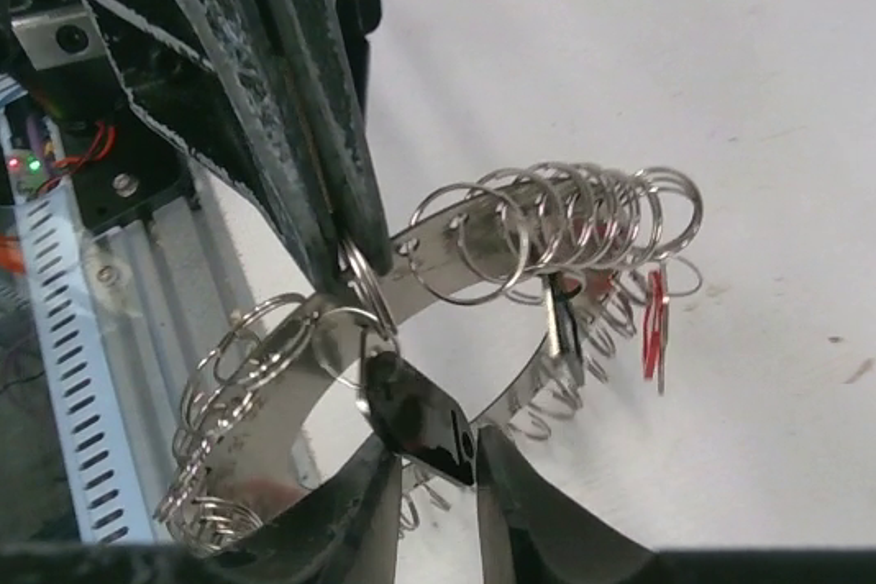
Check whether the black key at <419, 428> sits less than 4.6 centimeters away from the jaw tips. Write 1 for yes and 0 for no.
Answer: 1
